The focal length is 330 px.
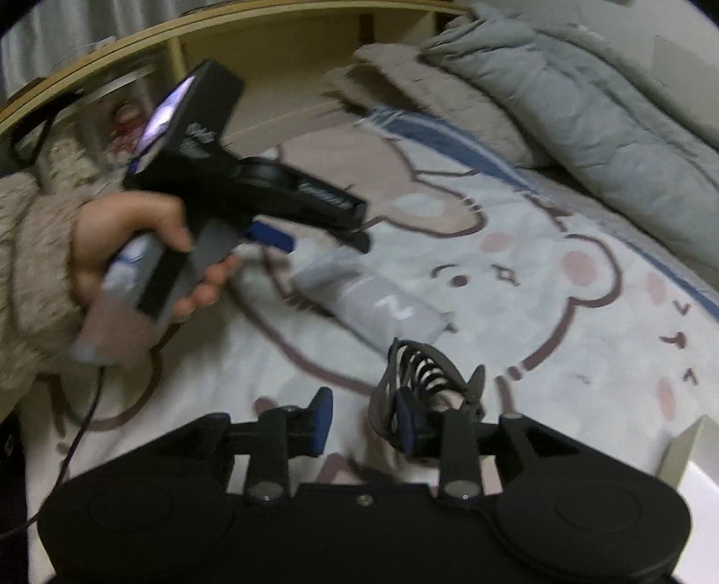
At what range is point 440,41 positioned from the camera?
0.435 metres

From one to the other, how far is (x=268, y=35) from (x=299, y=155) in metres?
0.544

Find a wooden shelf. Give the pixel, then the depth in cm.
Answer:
(278, 50), 68.7 cm

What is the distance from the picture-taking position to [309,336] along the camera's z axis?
0.929ft

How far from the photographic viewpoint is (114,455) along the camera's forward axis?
19.2 centimetres

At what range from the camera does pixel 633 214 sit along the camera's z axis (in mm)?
399

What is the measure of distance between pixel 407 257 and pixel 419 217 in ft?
0.252

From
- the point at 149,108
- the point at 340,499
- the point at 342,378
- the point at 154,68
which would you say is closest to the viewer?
the point at 340,499

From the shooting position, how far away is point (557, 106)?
0.409m

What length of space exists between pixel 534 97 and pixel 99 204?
59.5 cm

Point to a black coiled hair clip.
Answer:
(423,369)

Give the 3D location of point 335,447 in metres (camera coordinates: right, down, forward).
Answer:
(-0.022, 0.092, 0.214)

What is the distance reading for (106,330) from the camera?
13.8 centimetres

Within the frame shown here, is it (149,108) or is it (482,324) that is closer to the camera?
(482,324)

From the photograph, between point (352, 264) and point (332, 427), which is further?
point (352, 264)

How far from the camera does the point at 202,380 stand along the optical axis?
0.815ft

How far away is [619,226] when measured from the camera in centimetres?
40.8

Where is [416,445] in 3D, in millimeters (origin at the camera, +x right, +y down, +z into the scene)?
(14, 38, 90)

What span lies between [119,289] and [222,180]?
0.263ft
